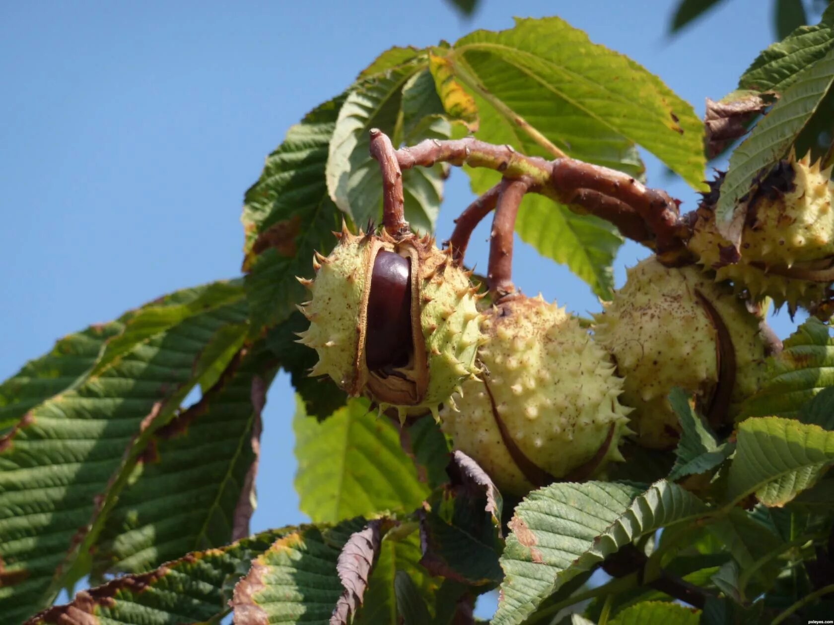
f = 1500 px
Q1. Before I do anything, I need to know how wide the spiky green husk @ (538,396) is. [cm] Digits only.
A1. 5

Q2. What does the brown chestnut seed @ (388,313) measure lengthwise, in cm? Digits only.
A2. 3

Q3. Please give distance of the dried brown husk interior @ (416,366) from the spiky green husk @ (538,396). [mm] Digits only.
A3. 46

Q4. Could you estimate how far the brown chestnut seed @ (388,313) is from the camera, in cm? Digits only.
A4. 39

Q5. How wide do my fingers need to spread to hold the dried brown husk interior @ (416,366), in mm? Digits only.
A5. 16

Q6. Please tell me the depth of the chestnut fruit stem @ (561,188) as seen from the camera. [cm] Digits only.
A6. 46

